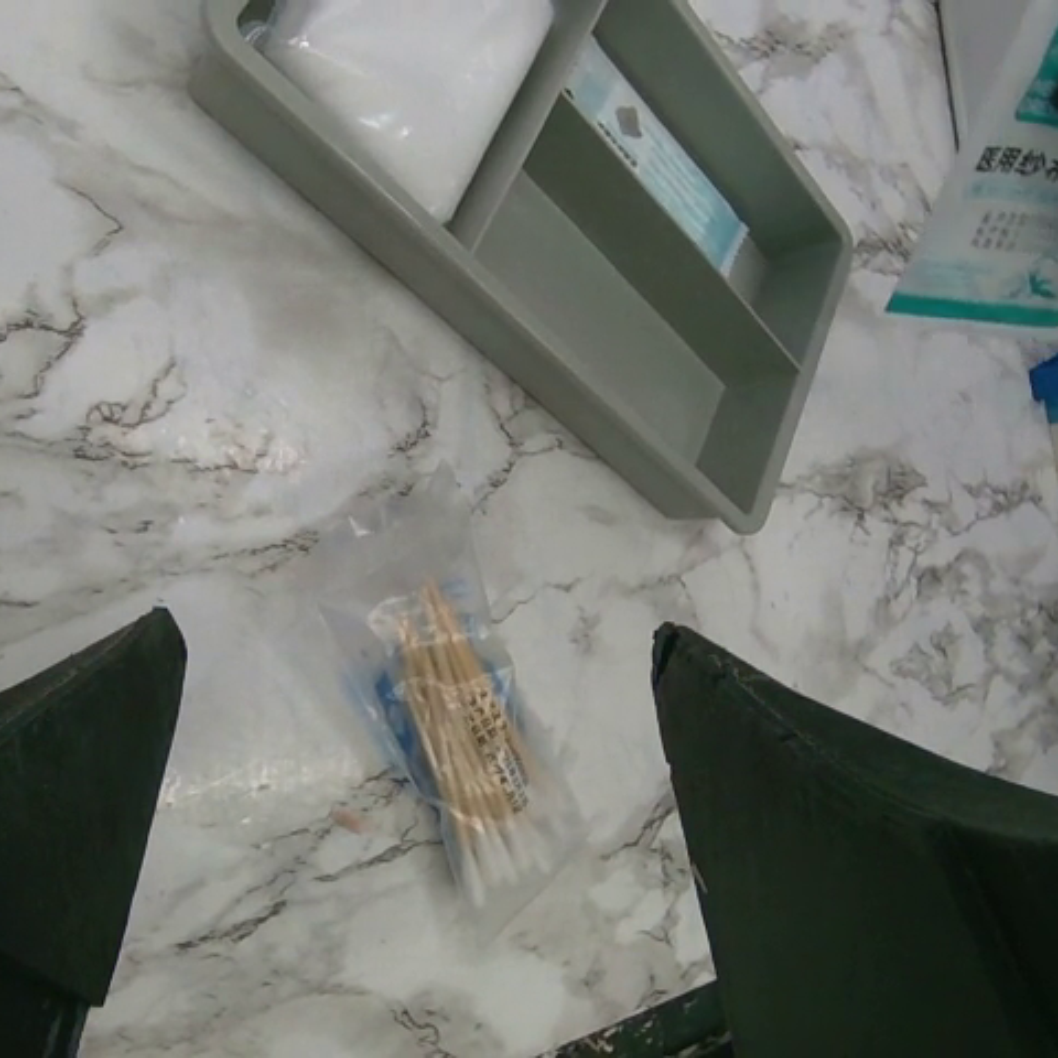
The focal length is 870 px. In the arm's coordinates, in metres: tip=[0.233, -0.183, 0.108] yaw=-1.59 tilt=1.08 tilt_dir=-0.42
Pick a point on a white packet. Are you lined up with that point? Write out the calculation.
White packet: pixel (417, 76)
Where the gripper would land if lowered vertically: (208, 632)
Gap right in the picture ~ 0.040 m
Gap up in the picture ~ 0.149 m
Picture right, in the arm's axes = (cos(yaw), sin(yaw)) = (cos(-1.59), sin(-1.59)) = (-0.019, -1.000)
Picture up, in the arm's axes = (-sin(yaw), cos(yaw)) = (1.000, -0.019)
Move = gap right * picture right + gap up * picture up = 0.040 * (-0.019, -1.000) + 0.149 * (1.000, -0.019) = (0.148, -0.043) m
Target = tip + move = (0.233, -0.183) + (0.148, -0.043) = (0.381, -0.226) m
Distance to move = sqrt(0.148**2 + (-0.043)**2) = 0.154 m
Lined up (within 0.02 m)? 0.154 >= 0.02, so no
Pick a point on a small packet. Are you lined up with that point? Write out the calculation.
Small packet: pixel (426, 666)
Where the gripper would land if lowered vertically: (208, 632)
Gap right in the picture ~ 0.063 m
Gap up in the picture ~ -0.011 m
Picture right, in the arm's axes = (cos(yaw), sin(yaw)) = (cos(-1.59), sin(-1.59)) = (-0.019, -1.000)
Picture up, in the arm's axes = (-sin(yaw), cos(yaw)) = (1.000, -0.019)
Move = gap right * picture right + gap up * picture up = 0.063 * (-0.019, -1.000) + (-0.011) * (1.000, -0.019) = (-0.012, -0.063) m
Target = tip + move = (0.233, -0.183) + (-0.012, -0.063) = (0.221, -0.246) m
Distance to move = sqrt((-0.012)**2 + (-0.063)**2) = 0.064 m
Lined up (within 0.02 m)? 0.064 >= 0.02, so no
